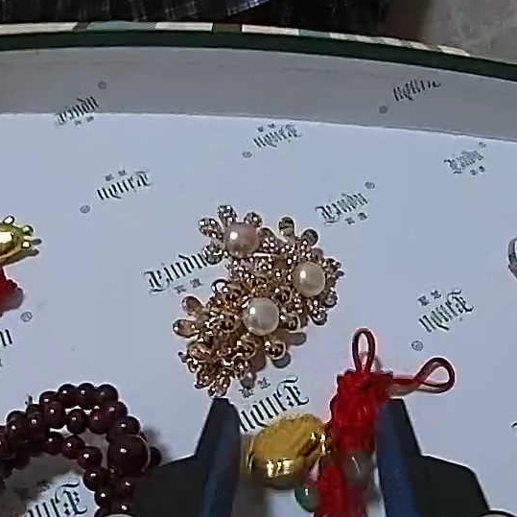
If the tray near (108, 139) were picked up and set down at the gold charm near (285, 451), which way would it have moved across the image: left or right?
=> right
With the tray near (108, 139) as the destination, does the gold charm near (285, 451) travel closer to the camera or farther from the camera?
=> farther
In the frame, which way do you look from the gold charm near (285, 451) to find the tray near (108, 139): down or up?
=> up
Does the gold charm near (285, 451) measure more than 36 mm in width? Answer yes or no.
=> no
